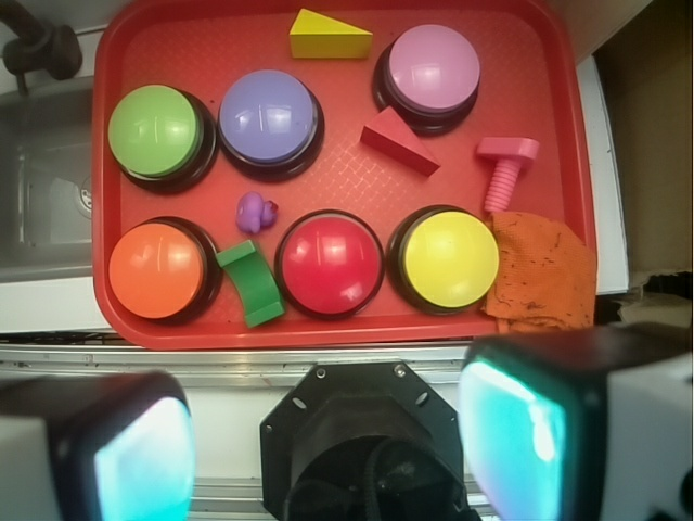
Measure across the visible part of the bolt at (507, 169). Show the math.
Physical size ≈ 5.9 cm
Endpoints: (507, 138), (507, 207)
Size in the image = 207 − 138 = 69 px
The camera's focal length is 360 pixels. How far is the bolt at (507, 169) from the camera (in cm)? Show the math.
Depth = focal length × physical size / size in the image = 360 × 5.9 / 69 = 30.8 cm
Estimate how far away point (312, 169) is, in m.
0.315
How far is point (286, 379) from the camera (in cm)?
31.0
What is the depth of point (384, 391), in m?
0.289
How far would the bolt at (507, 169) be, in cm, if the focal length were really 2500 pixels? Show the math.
Depth = focal length × physical size / size in the image = 2500 × 5.9 / 69 = 213.8 cm
